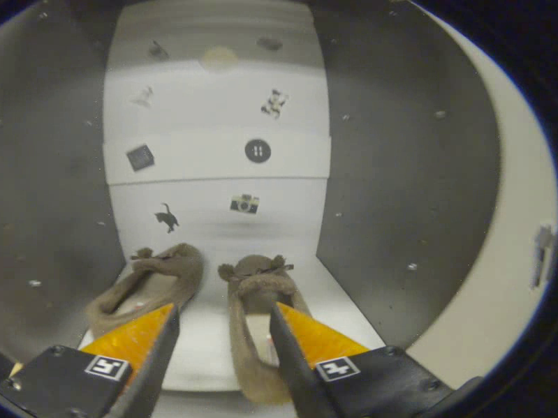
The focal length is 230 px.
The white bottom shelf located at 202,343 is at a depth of 17.3 centimeters.
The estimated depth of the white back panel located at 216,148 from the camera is 30.0 centimeters.
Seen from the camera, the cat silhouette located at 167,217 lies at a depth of 30.9 centimeters.
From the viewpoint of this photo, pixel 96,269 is 19.8 centimeters away.
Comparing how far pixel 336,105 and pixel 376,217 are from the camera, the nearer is pixel 376,217.
